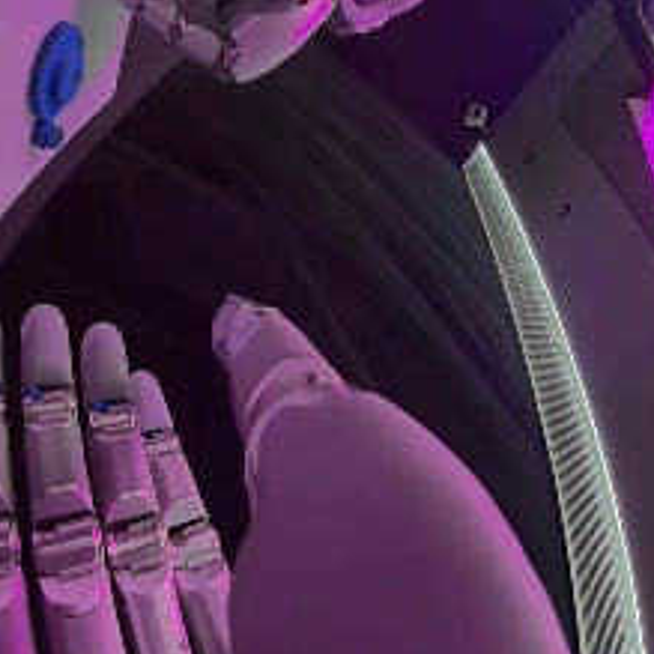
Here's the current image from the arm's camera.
Depth of the blue gear located at <52, 67> from the viewer (cm)? Roughly is fine. Return JSON.
Answer:
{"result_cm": 23}
depth from camera for the surface at <70, 129>
Report lengths in cm. Roughly is fine. Return JSON.
Answer:
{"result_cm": 33}
Which is closer to where the photo was taken from, the surface at <67, 76> or the surface at <76, 111>? Return JSON.
Answer:
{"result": "surface at <67, 76>"}
What's the depth to the surface at <37, 73> (cm)? Roughly is fine. Return JSON.
Answer:
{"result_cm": 22}
Checking: how far is the surface at <49, 70> from my camera right now (cm)? Roughly is fine. Return JSON.
Answer:
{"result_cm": 23}
